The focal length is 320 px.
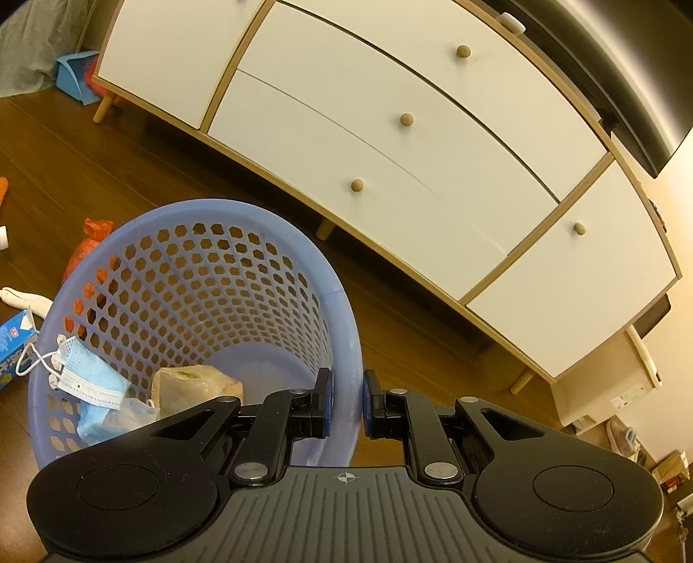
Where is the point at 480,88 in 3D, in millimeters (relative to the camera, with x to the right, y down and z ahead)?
(211, -327, 391)

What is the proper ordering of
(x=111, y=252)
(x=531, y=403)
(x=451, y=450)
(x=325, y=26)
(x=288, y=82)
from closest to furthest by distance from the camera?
1. (x=451, y=450)
2. (x=111, y=252)
3. (x=325, y=26)
4. (x=288, y=82)
5. (x=531, y=403)

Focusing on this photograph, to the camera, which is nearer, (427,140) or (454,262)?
(427,140)

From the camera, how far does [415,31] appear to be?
35.5 cm

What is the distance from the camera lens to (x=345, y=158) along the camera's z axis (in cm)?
51.0

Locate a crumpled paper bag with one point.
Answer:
(192,381)

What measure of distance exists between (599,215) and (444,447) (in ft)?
2.07

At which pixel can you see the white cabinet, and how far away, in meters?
(390, 129), 0.466 meters

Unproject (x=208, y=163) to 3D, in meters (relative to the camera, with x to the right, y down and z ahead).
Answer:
(-0.330, -0.331, 0.685)

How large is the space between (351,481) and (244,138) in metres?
0.59

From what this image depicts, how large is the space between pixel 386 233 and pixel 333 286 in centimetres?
46.2

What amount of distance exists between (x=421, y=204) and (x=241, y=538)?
1.824ft

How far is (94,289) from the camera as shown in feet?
0.55

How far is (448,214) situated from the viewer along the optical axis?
53.5 centimetres

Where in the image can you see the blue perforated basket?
[190,285]

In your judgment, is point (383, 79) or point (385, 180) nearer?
point (383, 79)

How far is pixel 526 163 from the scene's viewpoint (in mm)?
446

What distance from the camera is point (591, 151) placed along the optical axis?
0.39 metres

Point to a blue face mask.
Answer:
(88,381)

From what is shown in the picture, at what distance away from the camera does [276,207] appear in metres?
0.72

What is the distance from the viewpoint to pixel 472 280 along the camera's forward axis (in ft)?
1.98
